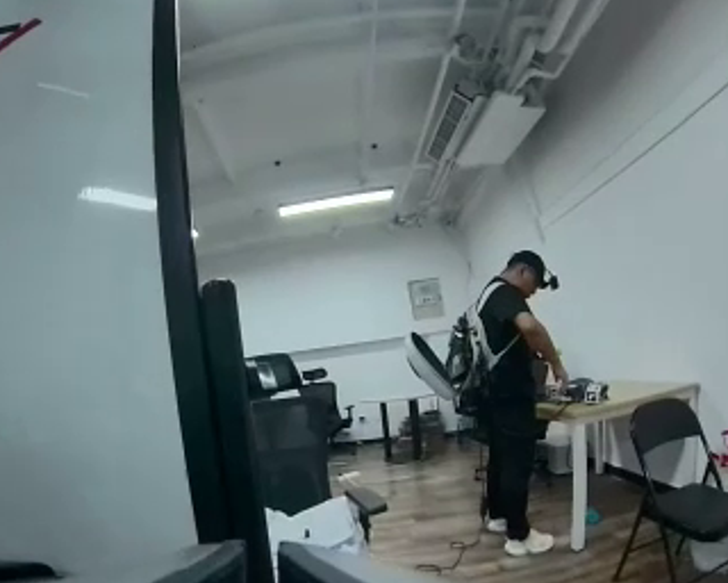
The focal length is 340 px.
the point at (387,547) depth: 6.2 feet
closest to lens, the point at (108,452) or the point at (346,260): The point at (108,452)
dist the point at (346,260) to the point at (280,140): 6.3 feet
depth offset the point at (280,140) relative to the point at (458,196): -5.0 feet
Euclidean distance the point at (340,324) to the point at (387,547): 9.9 feet
